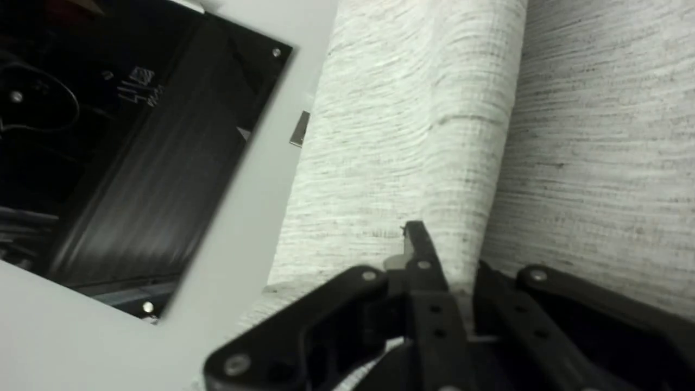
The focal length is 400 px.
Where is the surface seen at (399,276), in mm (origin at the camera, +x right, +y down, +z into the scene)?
(16, 26, 129)

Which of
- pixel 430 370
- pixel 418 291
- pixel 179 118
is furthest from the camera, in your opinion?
pixel 179 118

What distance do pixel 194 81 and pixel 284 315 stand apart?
4.128 feet

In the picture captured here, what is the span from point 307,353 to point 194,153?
1143 mm

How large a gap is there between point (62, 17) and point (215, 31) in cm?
50.6

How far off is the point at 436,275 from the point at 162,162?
116.0cm

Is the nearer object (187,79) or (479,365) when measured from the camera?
(479,365)

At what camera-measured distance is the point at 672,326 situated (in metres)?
0.097

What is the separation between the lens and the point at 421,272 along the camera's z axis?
0.406 feet

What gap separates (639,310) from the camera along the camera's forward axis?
0.103 m

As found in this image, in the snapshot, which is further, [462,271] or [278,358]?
[462,271]

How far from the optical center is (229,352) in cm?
9.0

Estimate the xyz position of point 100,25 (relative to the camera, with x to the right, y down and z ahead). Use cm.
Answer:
(-80.2, -55.1, 128.7)

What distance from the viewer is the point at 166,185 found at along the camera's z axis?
1.111m

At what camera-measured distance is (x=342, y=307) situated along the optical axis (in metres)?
0.106

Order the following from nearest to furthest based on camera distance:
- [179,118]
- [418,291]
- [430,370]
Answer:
[430,370]
[418,291]
[179,118]

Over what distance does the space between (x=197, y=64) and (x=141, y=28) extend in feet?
0.835

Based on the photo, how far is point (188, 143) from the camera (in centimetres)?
115.0

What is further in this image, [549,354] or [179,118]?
[179,118]

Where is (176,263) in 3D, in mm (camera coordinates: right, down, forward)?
(-452, 175, 1045)

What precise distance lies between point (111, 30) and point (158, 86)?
10.30 inches

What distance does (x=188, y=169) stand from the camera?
3.688 feet

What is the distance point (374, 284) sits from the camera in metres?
0.117
